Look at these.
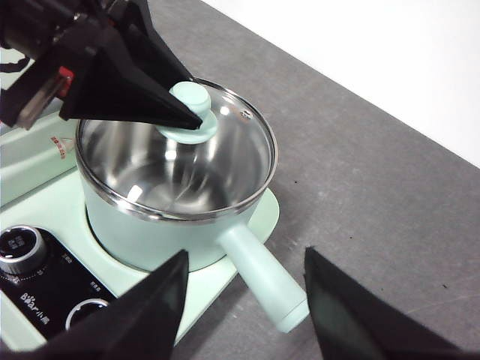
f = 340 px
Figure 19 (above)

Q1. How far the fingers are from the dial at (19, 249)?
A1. About 0.215 m from the dial at (19, 249).

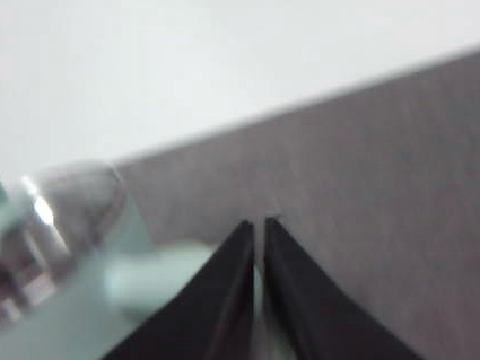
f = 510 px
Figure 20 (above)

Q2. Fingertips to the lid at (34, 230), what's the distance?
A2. approx 0.252 m

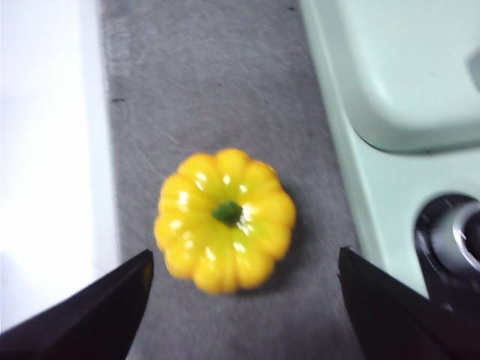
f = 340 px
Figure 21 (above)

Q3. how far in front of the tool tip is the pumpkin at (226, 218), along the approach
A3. Roughly 0.048 m.

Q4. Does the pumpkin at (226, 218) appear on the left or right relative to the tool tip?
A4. Left, no doubt.

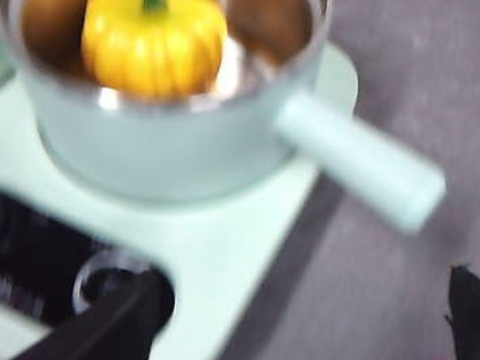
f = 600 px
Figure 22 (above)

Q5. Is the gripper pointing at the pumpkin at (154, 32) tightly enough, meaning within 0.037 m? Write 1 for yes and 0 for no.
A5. 0

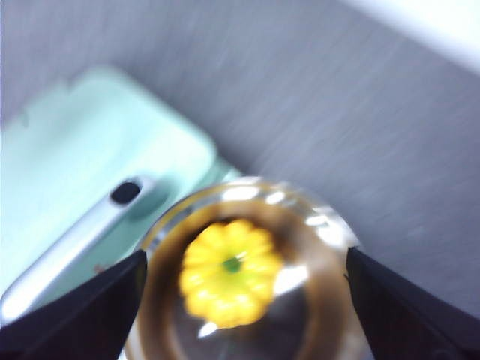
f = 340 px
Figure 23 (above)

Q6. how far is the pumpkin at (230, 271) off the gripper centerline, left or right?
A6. Around 0.012 m left.

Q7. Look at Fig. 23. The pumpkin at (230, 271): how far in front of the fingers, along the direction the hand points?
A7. That'd be 0.105 m.

